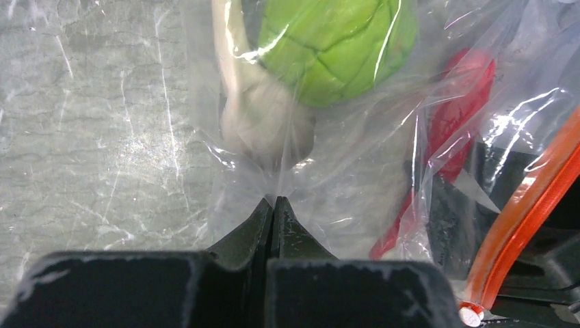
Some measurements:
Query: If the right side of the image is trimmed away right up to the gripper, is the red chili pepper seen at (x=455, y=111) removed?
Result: yes
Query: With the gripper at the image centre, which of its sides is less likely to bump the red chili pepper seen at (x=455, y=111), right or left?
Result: left
